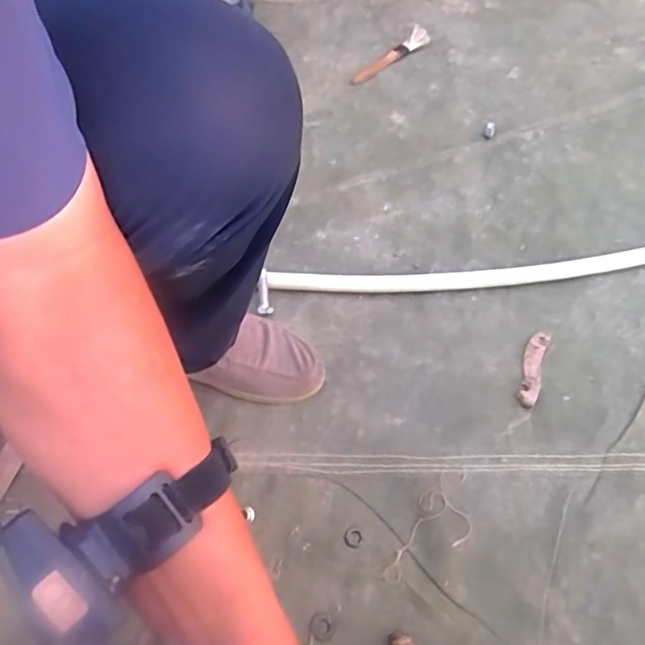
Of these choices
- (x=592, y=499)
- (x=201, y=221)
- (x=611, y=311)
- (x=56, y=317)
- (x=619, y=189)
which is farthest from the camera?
(x=619, y=189)

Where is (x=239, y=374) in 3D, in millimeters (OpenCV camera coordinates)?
(-94, 59, 658)

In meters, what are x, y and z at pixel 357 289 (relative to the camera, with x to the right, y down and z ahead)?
(0.045, -0.043, 0.740)

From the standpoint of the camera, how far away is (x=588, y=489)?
1.993 ft

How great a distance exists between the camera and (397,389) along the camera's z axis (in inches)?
26.72

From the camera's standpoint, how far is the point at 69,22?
270 mm

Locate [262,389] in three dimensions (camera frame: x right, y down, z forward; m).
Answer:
(-0.069, 0.078, 0.666)

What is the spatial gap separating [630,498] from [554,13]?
79.2 centimetres

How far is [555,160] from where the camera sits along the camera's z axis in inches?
32.62

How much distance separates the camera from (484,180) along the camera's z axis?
80.9cm

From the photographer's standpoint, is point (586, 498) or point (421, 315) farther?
point (421, 315)

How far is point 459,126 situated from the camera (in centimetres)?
86.6

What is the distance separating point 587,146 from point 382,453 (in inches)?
21.04

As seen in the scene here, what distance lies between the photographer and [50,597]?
25.9 centimetres

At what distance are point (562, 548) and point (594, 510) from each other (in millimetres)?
54

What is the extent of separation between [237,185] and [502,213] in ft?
1.866

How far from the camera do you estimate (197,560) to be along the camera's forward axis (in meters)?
0.287

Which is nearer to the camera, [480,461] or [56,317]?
[56,317]

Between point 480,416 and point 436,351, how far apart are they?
0.094 m

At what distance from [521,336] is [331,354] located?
23.0cm

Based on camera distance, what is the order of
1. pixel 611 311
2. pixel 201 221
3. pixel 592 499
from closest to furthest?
pixel 201 221, pixel 592 499, pixel 611 311

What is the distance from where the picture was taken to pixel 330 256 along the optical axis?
2.525 ft
